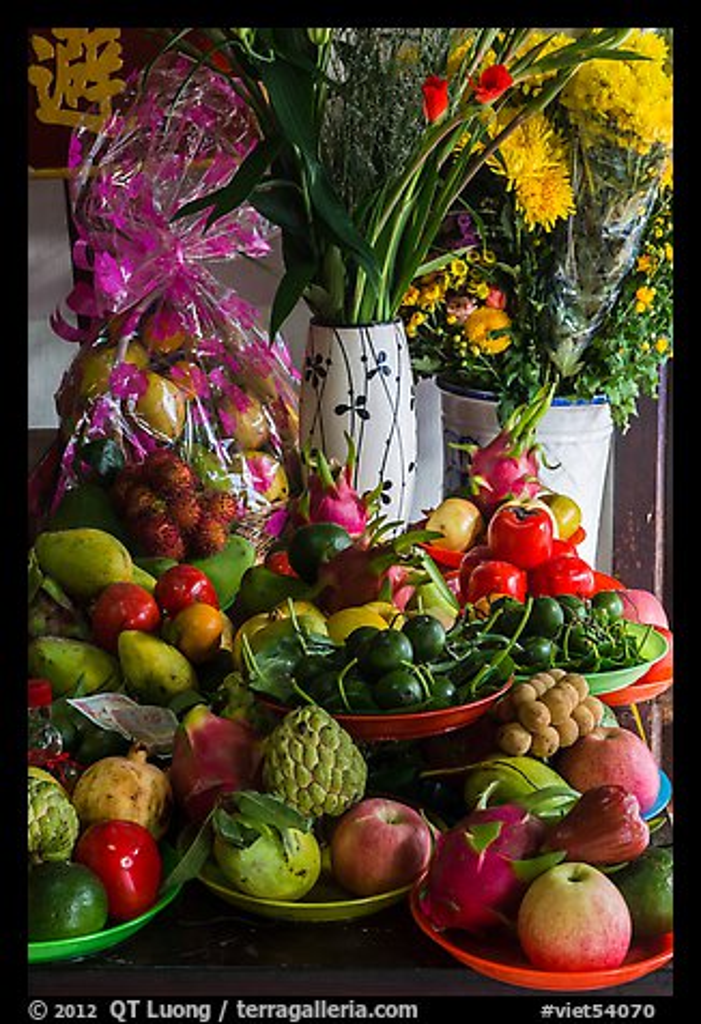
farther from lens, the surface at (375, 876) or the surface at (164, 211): The surface at (164, 211).
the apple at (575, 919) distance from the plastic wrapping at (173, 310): 1.2 m.
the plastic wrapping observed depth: 2.5 m.
